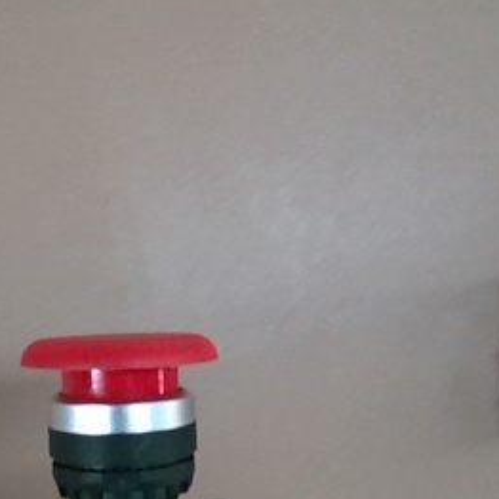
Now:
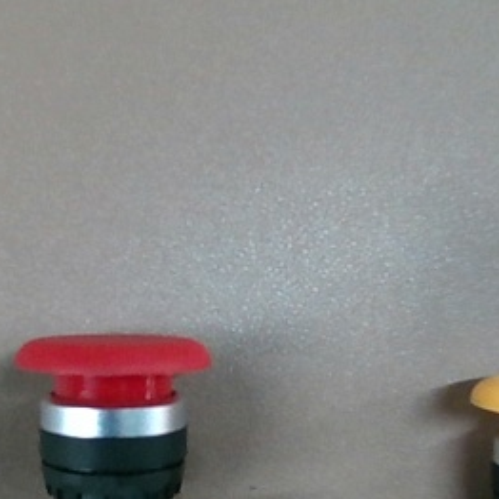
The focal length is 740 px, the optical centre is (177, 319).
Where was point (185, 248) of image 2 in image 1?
[407, 214]
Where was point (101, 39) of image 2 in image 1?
[370, 119]
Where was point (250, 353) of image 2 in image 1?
[434, 261]
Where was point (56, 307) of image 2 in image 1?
[351, 240]
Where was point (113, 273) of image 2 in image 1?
[376, 225]
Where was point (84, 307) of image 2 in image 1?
[364, 240]
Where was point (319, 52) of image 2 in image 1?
[464, 127]
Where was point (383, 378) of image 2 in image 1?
[491, 272]
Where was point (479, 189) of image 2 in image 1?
out of view
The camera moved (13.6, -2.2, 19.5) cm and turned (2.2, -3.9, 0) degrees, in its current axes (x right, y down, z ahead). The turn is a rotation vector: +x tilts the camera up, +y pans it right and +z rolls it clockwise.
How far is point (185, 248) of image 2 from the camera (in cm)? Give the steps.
Same point in image 1: (407, 214)
Lens distortion: small
Without the rotation = (407, 214) rotated by (-2.2, 3.9, 0) degrees = (462, 241)
Disparity in x = 462 - 185 = 277 px
Pixels from centre = 462 - 177 = 285 px
Depth = (focal length · move right - pixels from centre · move ahead) / disparity = (740 · 13.6 - 285 · 19.5) / 277 = (10064 - 5557.5) / 277 = 4506.5 / 277 = 16.3 cm
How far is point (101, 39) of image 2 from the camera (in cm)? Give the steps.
Same point in image 1: (370, 119)
Lens distortion: small
Without the rotation = (370, 119) rotated by (-2.2, 3.9, 0) degrees = (423, 145)
Disparity in x = 423 - 101 = 322 px
Pixels from centre = 423 - 177 = 246 px
Depth = (focal length · move right - pixels from centre · move ahead) / disparity = (740 · 13.6 - 246 · 19.5) / 322 = (10064 - 4797) / 322 = 5267 / 322 = 16.4 cm
